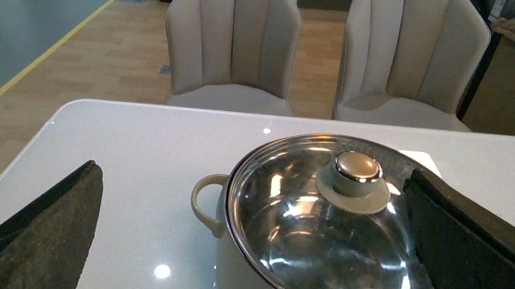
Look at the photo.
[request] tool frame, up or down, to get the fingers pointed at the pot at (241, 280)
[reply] down
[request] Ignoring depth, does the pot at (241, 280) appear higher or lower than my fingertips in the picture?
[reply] lower
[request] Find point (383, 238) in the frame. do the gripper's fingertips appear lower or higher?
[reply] higher
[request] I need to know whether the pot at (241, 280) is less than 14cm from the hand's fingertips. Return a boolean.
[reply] false
